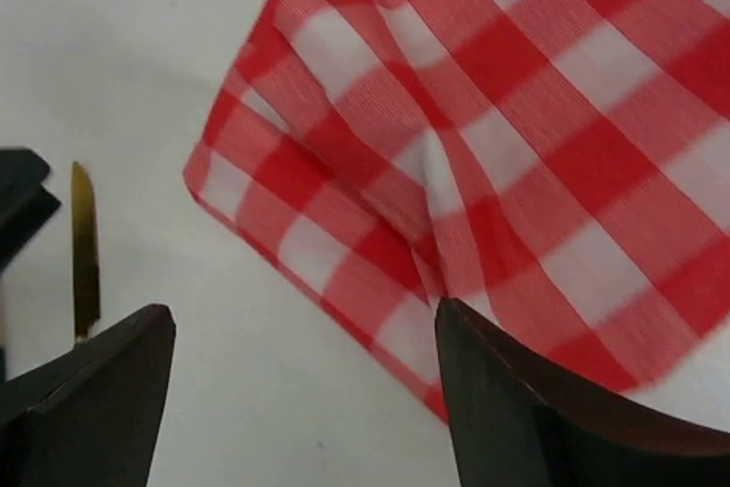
If the image were cropped to keep only x < width / 2, would the part of the cloth at 576,88 be cut out?
(1) yes (2) no
1
Would a person facing the camera need to reach to their left to get the knife at 81,248?
(1) yes (2) no
2
